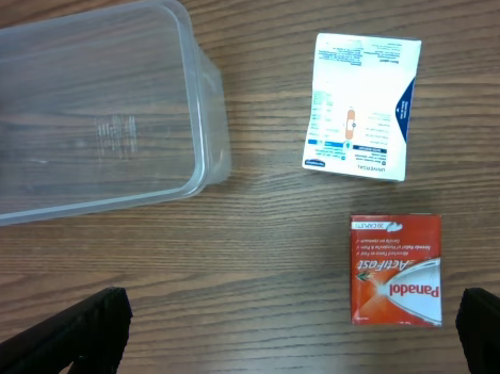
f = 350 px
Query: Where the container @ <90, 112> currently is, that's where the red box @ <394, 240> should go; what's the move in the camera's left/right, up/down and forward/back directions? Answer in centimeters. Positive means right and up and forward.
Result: (-27.9, +11.4, +6.6)
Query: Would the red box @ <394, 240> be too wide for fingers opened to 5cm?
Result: Yes.
